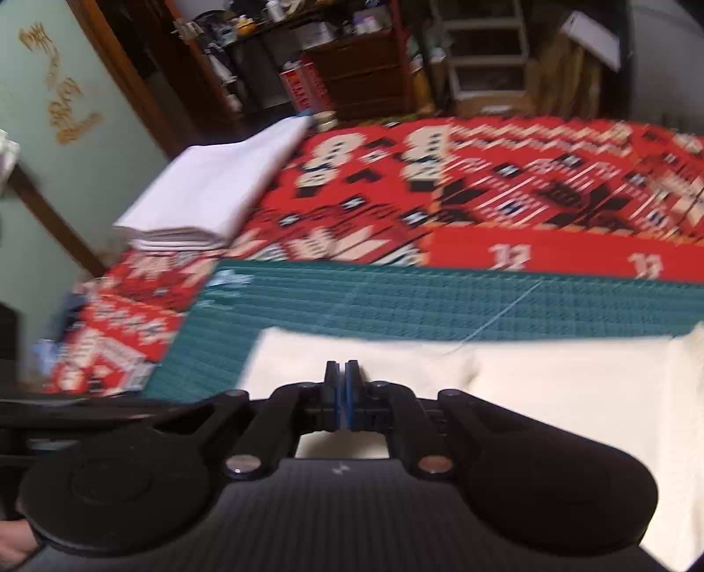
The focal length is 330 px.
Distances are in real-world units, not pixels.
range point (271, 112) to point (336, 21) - 94.7 cm
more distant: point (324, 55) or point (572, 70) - point (324, 55)
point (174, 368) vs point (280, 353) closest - point (280, 353)
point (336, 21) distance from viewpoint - 127.3 cm
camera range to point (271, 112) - 208.2 cm
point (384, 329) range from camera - 20.6 cm
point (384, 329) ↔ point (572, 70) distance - 147.8 cm
